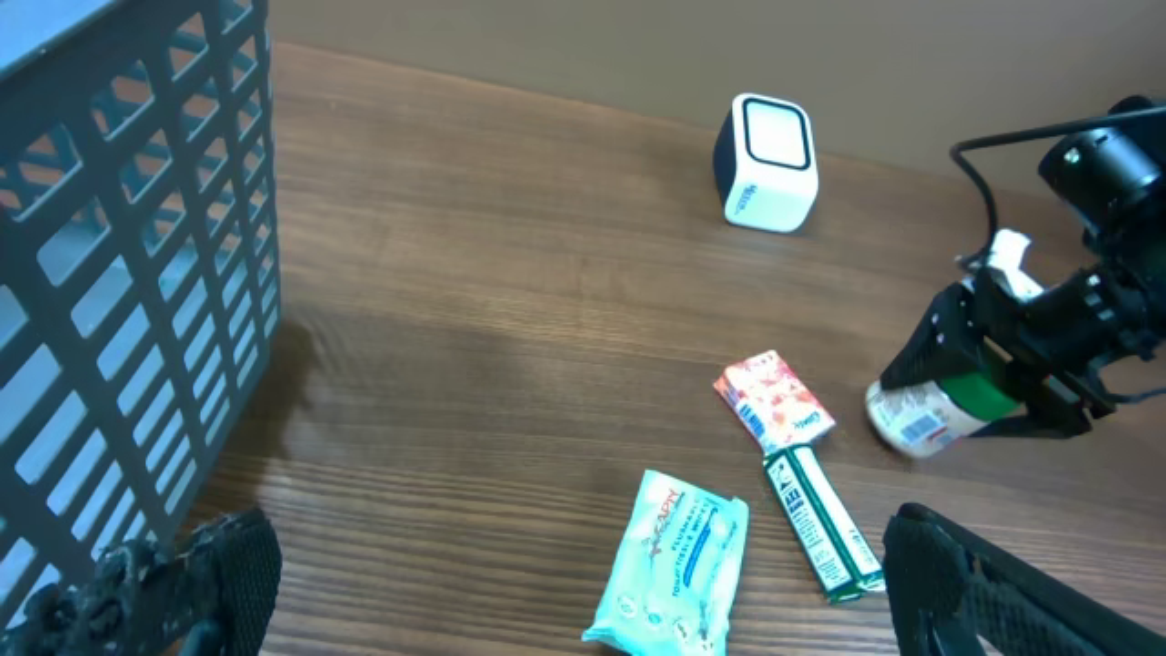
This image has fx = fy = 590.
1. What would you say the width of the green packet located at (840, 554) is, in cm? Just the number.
3.4
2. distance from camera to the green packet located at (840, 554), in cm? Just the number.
35.8
